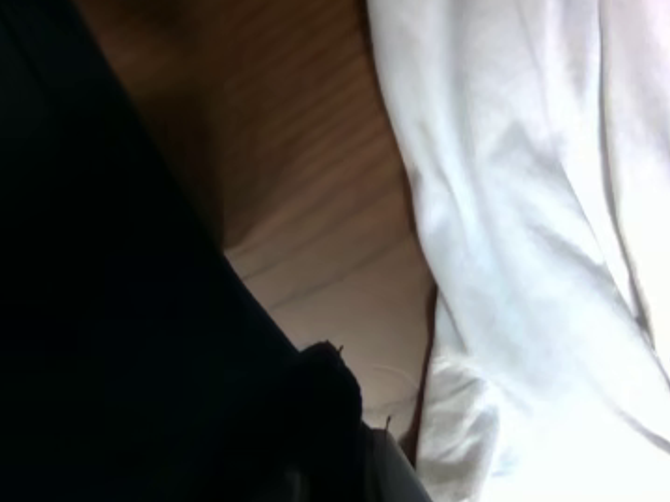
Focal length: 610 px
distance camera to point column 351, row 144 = 0.197 metres
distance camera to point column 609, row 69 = 0.197 metres
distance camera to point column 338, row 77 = 0.191 metres
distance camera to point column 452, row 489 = 0.231 metres
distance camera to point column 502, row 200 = 0.196 metres
